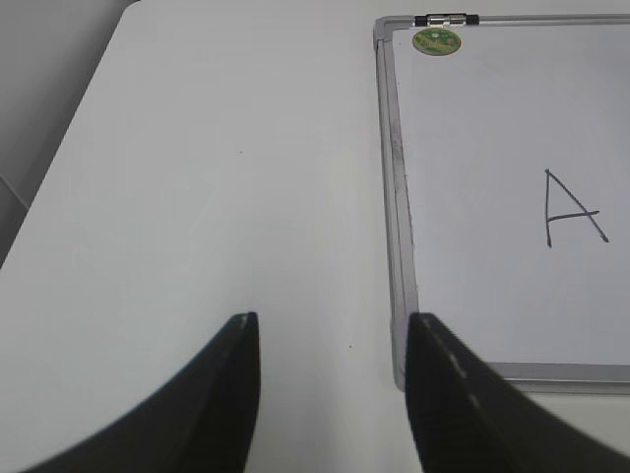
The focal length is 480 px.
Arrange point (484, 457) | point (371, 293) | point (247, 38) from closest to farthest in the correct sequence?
1. point (484, 457)
2. point (371, 293)
3. point (247, 38)

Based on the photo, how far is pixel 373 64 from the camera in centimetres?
55.2

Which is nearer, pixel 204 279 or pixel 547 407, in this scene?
pixel 547 407

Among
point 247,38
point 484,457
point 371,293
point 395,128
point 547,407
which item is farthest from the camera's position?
point 247,38

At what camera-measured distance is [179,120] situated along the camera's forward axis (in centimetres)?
51.1

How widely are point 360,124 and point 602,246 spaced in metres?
0.242

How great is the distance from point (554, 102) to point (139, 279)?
1.412ft

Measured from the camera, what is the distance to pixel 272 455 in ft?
1.022

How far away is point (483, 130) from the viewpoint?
1.559 ft

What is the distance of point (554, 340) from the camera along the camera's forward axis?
13.61 inches

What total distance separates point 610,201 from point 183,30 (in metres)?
0.513

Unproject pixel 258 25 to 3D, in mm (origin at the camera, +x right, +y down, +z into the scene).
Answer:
(-71, -246, 613)

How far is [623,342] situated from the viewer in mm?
342

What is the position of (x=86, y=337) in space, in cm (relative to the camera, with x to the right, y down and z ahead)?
(-17.2, 8.8, 36.7)

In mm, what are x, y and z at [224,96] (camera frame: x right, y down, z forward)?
(-99, -136, 532)

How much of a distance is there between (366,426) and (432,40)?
438 millimetres

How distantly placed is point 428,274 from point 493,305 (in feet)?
0.171

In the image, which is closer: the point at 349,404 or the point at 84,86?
the point at 349,404

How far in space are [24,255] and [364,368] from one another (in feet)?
0.986

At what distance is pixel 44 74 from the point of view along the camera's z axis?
539 millimetres

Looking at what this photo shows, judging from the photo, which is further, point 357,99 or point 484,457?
point 357,99

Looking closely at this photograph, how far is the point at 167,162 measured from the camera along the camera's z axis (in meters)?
0.475

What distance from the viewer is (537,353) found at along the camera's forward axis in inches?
13.40
